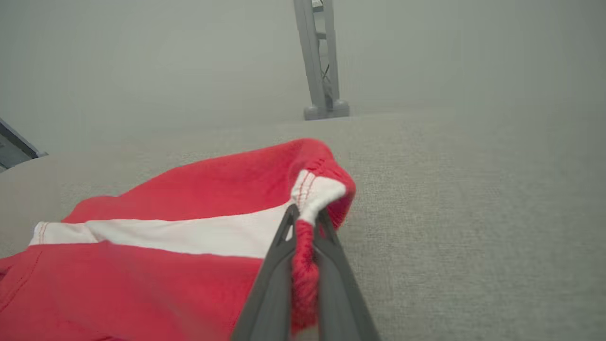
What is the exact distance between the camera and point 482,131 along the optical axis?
0.247 meters

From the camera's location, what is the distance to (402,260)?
0.499 ft

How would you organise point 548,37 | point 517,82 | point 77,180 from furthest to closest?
point 517,82 → point 548,37 → point 77,180

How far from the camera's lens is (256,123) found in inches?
25.34

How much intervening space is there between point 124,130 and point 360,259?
2.681ft

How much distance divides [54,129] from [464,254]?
1.092m

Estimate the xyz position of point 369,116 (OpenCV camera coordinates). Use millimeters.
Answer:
(90, -71, 308)

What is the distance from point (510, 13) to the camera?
15.94 inches

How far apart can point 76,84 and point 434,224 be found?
86.9cm

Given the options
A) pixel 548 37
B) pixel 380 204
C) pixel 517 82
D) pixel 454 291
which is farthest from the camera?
pixel 517 82

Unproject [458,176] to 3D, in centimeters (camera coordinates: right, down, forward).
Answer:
(13.6, 0.5, 20.0)

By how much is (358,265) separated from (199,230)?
120mm

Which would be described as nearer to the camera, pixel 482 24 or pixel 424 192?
pixel 424 192

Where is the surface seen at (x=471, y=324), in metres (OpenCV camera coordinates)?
(0.091, 0.082, 0.121)

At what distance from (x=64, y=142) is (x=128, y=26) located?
0.541 metres

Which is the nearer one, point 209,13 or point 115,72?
point 209,13

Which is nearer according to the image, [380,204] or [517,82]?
[380,204]

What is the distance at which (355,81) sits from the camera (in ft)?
1.799

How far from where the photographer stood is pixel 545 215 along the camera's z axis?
16.0cm

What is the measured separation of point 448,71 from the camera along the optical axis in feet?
1.633

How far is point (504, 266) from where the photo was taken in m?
0.140

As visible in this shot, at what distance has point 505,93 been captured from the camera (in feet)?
1.660

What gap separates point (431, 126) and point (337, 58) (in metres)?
0.326
